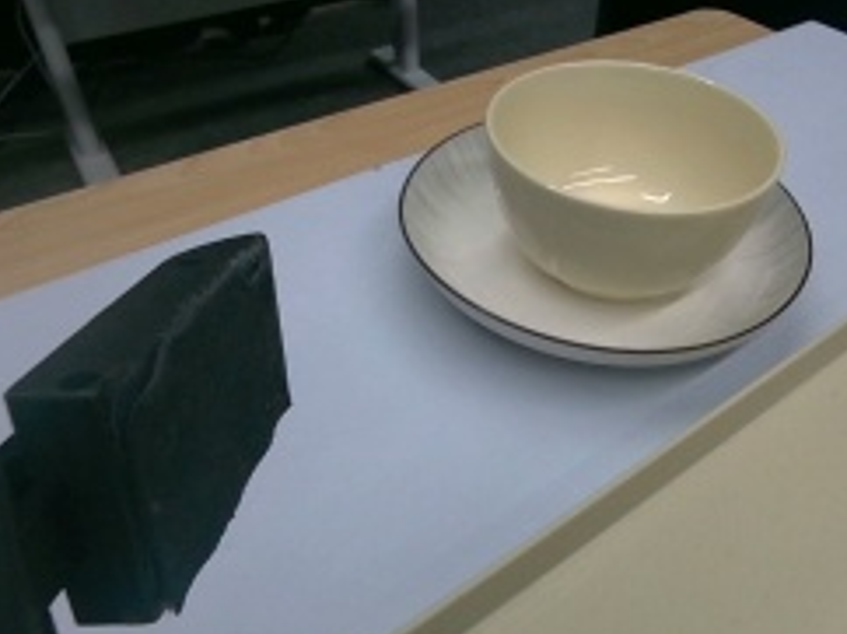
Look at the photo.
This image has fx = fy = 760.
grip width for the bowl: 11.3cm
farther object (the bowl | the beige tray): the bowl
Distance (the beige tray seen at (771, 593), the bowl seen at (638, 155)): 21.0cm
